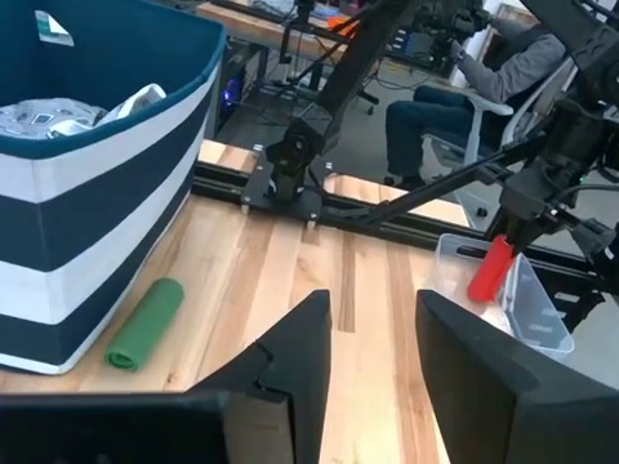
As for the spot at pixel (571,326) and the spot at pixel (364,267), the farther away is the spot at pixel (571,326).
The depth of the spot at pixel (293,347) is 7 centimeters.
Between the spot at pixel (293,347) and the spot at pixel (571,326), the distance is 85 centimeters.
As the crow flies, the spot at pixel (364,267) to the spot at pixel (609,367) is 178 centimeters.
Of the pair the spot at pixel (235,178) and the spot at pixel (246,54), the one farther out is the spot at pixel (246,54).
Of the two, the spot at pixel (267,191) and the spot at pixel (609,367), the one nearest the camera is the spot at pixel (267,191).
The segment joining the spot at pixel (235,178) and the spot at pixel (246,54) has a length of 241 centimeters.
